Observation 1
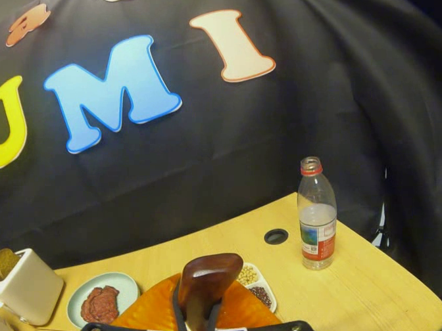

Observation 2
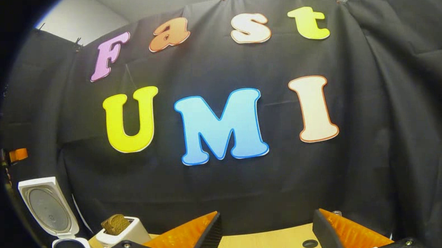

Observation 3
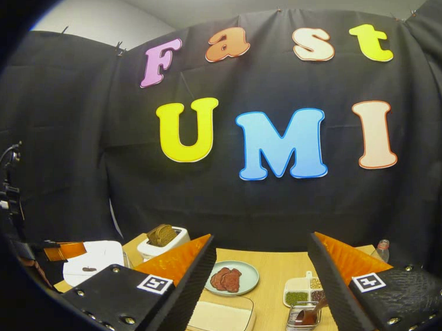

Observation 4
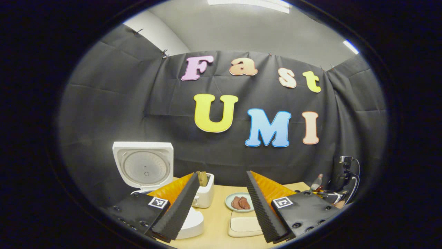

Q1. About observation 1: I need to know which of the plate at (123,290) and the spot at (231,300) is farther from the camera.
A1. plate at (123,290)

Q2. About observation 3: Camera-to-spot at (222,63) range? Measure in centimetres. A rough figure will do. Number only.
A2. 75

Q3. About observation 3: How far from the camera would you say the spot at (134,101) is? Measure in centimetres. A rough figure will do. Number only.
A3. 87

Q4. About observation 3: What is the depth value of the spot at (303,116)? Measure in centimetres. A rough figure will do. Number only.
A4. 64

